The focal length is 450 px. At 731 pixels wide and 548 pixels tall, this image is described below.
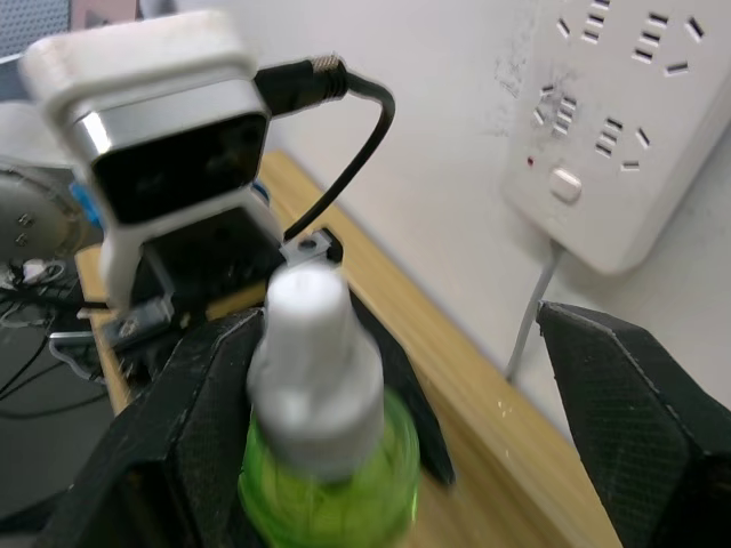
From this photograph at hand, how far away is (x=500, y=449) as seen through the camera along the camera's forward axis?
1.108 feet

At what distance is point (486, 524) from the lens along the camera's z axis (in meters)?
0.30

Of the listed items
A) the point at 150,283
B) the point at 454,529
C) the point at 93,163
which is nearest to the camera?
the point at 93,163

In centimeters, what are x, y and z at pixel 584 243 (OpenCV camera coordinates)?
(11.4, -1.6, 23.2)

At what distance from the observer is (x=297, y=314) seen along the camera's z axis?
0.257 ft

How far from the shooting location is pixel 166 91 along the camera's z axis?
0.327 ft

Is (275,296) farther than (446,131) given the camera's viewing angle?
No

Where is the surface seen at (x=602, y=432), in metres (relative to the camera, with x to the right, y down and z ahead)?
(0.040, 0.027, 0.076)

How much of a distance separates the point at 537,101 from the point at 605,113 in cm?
3.9

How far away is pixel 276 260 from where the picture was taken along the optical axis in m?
0.15

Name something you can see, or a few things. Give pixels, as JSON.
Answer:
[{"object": "bottle", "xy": [332, 481]}]

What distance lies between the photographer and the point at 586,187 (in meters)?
0.22

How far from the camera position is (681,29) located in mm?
158

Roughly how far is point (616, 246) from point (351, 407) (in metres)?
0.18

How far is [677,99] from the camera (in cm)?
16.7

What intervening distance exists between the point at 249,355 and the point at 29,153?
18.6 cm

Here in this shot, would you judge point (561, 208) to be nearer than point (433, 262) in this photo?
Yes

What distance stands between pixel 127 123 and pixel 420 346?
13.30 inches
